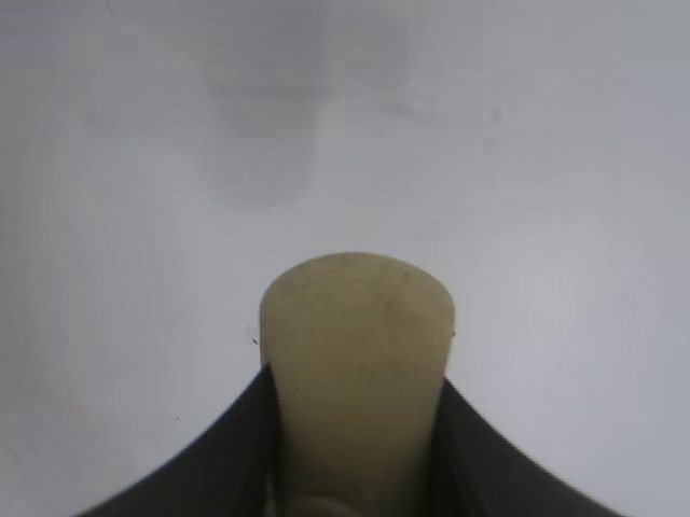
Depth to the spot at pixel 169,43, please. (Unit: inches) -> The spot at pixel 169,43 sits about 8.2 inches away.
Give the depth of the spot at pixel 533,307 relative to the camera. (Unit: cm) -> 23.7 centimetres or so.
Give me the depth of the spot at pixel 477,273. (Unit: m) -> The camera is 0.233 metres from the spot at pixel 477,273.
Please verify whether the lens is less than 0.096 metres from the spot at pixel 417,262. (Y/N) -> N.
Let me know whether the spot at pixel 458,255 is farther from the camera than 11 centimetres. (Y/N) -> Y.
